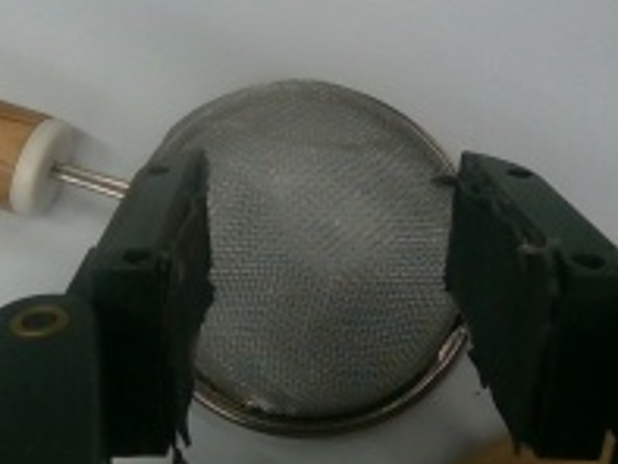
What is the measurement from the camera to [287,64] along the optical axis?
15.0cm

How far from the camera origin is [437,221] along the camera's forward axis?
12.4 cm

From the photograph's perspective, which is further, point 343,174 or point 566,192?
point 566,192

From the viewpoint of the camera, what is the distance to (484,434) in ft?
0.384

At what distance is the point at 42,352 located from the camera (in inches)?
2.52

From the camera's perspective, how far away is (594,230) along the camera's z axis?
82 mm

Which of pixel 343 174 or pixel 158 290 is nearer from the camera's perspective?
pixel 158 290

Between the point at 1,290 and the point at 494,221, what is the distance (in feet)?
0.310

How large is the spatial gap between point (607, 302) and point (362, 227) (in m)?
0.053

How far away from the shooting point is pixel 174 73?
14.7 cm

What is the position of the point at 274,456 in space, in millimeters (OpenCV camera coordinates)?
(-6, 38, 118)

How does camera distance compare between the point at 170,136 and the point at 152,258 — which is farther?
the point at 170,136

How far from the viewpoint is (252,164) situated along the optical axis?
0.125 m

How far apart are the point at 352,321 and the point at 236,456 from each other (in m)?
0.031

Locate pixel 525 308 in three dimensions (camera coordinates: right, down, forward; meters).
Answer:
(0.025, 0.009, 0.081)

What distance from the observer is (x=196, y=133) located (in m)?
0.129

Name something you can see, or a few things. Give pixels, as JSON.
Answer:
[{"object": "mesh strainer", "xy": [321, 252]}]

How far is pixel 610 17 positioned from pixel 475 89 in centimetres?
3.8
